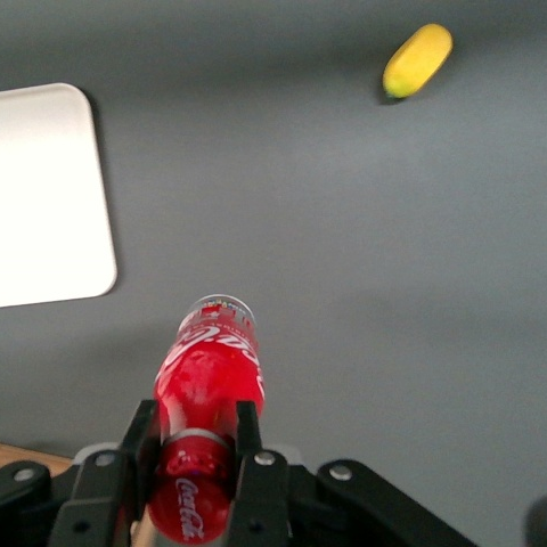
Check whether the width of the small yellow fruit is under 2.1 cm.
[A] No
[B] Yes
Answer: A
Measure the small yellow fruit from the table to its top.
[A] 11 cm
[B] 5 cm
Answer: B
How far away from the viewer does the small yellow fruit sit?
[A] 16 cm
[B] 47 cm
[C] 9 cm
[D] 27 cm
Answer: B
